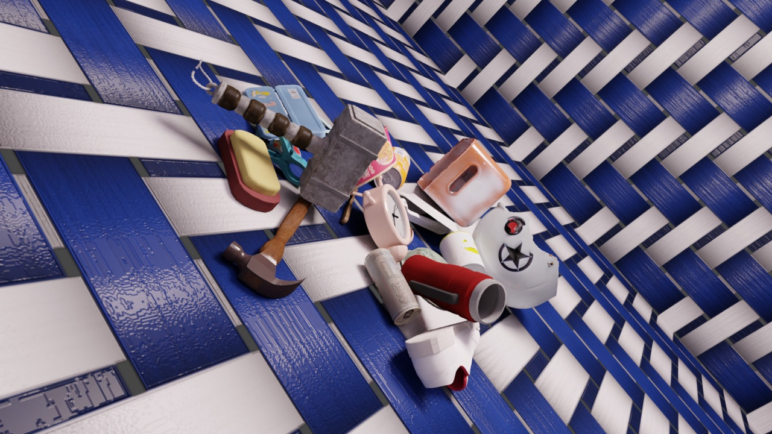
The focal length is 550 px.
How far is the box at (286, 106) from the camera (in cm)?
111.7
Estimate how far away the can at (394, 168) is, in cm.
135.7
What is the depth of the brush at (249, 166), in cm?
93.9
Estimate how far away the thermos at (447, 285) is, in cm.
99.0
